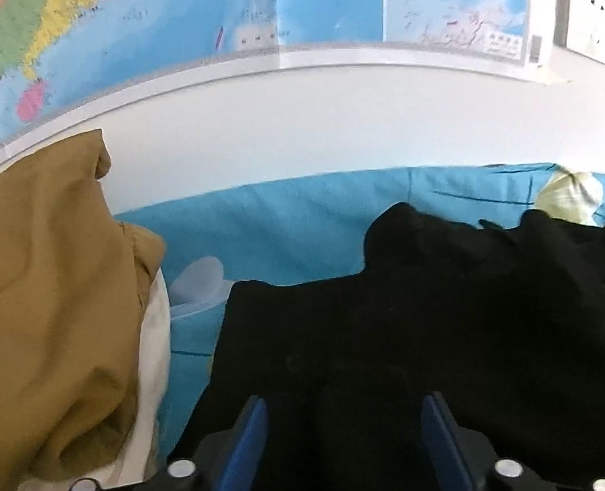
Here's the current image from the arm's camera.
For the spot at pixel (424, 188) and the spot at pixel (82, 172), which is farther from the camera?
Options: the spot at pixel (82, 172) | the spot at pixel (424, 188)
the spot at pixel (424, 188)

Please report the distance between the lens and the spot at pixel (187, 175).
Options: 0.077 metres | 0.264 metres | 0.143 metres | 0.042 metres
0.264 metres

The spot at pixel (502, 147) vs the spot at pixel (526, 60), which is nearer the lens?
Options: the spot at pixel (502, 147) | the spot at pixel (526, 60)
the spot at pixel (526, 60)

